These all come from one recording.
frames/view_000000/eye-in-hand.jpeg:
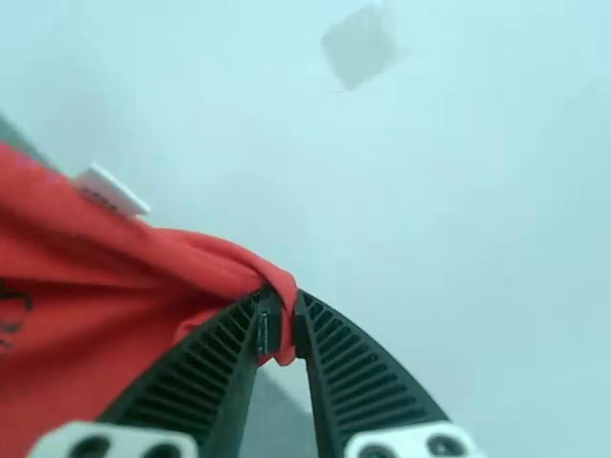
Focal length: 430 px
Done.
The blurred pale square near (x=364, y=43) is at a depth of 16.7 in.
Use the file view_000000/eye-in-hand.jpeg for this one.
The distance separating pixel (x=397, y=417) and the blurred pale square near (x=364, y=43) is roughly 16.0 in.
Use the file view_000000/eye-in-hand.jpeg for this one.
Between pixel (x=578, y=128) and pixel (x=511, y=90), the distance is 2.8 in.
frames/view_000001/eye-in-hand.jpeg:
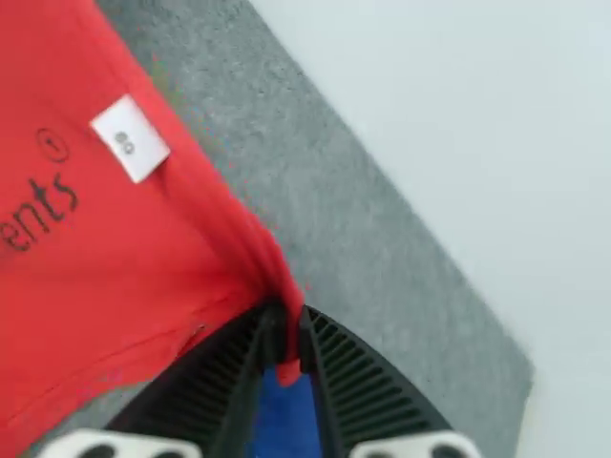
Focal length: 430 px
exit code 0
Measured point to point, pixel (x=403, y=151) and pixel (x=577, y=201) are 6.3 in apart.
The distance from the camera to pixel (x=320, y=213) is 15.4 in.
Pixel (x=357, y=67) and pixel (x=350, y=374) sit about 14.2 in from each other.
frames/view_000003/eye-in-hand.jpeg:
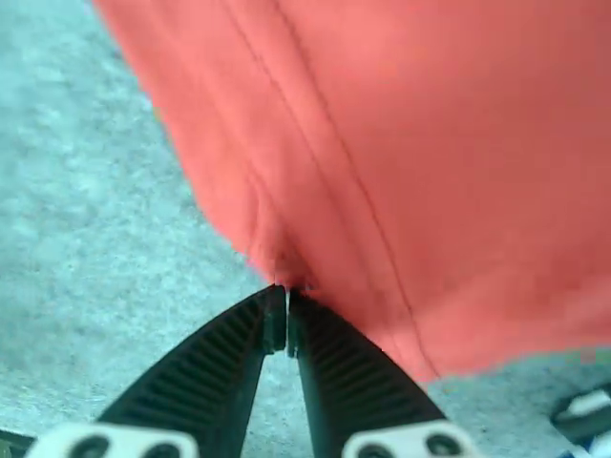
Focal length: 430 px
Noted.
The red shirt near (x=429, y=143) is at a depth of 4.4 in.
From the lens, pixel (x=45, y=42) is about 4.0 in away.
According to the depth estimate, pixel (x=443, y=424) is 3.1 in from the camera.
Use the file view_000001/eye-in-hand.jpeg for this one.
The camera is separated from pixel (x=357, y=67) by 15.9 in.
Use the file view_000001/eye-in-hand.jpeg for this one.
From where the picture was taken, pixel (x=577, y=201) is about 14.7 in away.
